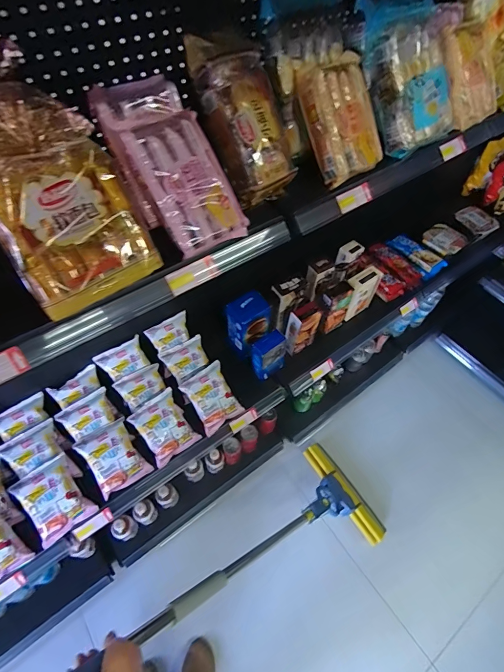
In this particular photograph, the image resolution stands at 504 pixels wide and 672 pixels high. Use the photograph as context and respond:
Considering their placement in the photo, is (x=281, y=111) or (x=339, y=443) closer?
(x=281, y=111)

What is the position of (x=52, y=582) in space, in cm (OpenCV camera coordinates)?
(-60.2, 74.2, 110.4)

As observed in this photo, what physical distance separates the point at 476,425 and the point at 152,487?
51.59 inches

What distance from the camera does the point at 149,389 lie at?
1033 mm

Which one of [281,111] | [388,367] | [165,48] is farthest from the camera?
[388,367]

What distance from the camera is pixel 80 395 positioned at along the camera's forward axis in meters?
0.995

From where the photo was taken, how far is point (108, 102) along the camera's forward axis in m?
0.555

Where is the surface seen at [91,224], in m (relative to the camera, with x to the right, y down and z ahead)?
(-0.226, -0.158, 0.510)

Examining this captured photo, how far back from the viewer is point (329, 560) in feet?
4.144

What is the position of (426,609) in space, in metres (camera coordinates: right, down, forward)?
(0.559, 0.876, 1.181)

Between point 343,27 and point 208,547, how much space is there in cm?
149.2

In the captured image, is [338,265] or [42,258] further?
[338,265]

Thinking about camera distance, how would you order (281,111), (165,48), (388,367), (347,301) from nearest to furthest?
(165,48) → (281,111) → (347,301) → (388,367)

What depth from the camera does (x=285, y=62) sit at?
0.653m

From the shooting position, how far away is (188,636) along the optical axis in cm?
113.6

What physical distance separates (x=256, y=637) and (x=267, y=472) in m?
0.491

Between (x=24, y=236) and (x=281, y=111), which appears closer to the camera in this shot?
(x=24, y=236)

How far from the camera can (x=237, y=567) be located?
78.2cm

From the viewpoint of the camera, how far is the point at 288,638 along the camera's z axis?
116.3 cm

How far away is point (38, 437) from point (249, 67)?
951 mm

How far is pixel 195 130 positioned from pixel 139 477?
82.4cm

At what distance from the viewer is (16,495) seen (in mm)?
864

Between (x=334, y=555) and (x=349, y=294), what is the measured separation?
0.899 metres
